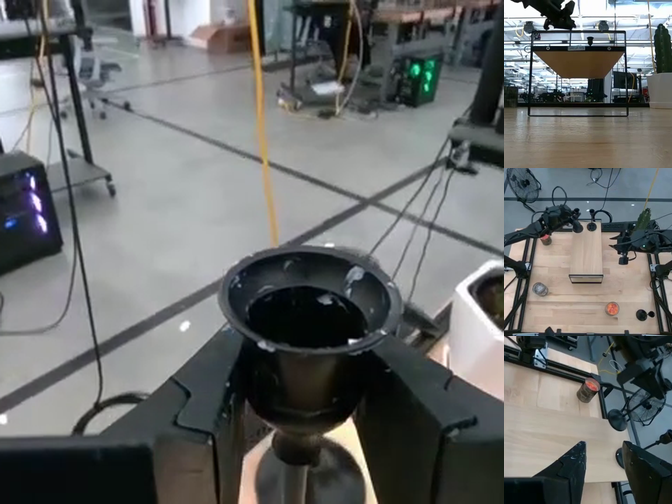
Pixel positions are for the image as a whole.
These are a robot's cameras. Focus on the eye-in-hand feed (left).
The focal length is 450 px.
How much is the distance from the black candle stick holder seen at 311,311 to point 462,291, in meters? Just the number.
0.421
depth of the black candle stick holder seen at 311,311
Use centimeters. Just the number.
10.0
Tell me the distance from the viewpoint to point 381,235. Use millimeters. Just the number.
2535
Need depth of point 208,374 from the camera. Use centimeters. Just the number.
7.6
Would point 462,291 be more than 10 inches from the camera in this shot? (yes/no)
Yes.
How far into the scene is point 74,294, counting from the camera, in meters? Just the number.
2.020
